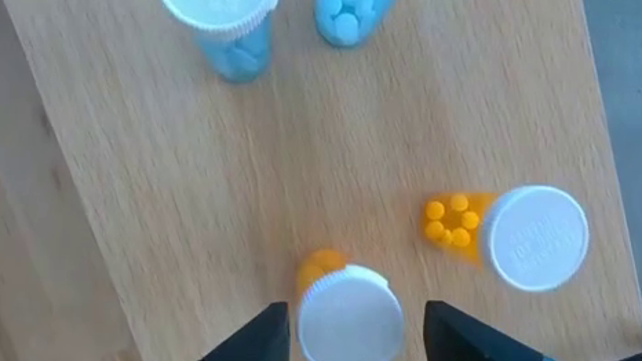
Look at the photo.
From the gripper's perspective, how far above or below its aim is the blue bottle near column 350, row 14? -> 2.9 inches up
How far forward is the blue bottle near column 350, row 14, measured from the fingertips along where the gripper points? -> about 2.6 inches
